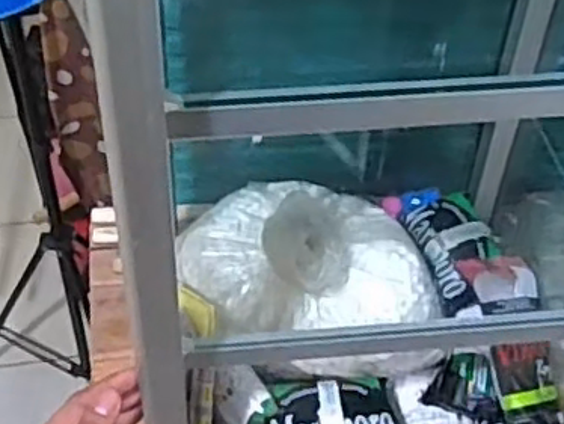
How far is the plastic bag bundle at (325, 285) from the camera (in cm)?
75.5
